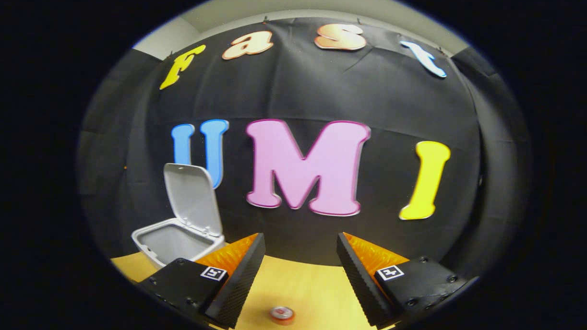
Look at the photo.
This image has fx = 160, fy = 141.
(1) What distance separates the point at (259, 116) from the point at (212, 143) in mm? A rough figure will do.
Solution: 192
(2) How far away from the viewer does the point at (191, 156) sit in mm? A rough figure will do.
Solution: 487
(3) the point at (181, 181) further from lens than the point at (279, 141)
Solution: nope
(4) Estimate how far from the lens the point at (218, 139) is. Answer in mm. A rough figure will do.
Solution: 452
(5) the depth at the point at (310, 198) in mm? A rough figure will do.
Solution: 421
